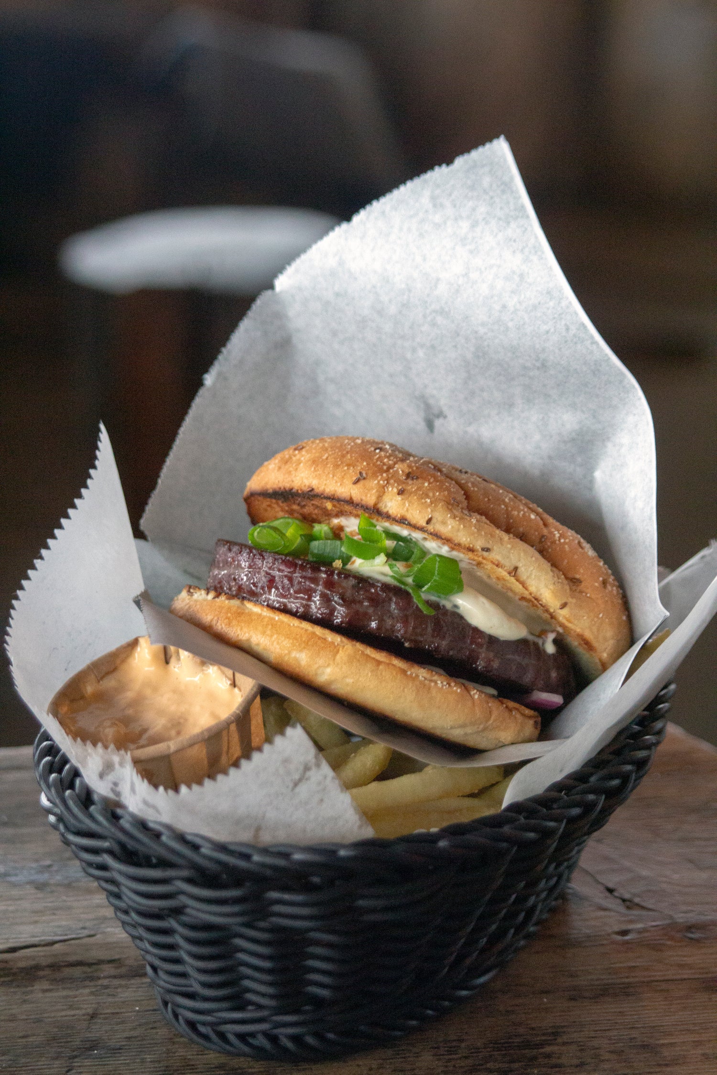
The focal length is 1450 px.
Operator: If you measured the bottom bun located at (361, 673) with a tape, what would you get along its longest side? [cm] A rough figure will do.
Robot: 12
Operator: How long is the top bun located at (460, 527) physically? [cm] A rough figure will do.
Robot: 13
